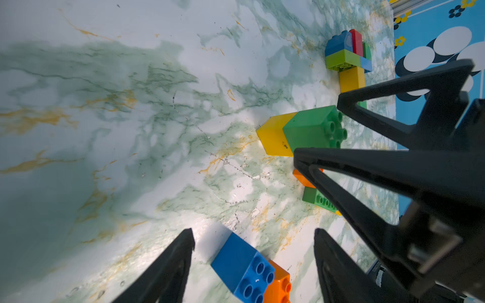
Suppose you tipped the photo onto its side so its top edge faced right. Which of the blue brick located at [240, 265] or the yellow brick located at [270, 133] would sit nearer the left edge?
the blue brick

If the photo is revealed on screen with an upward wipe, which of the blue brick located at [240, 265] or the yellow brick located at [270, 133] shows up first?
the blue brick

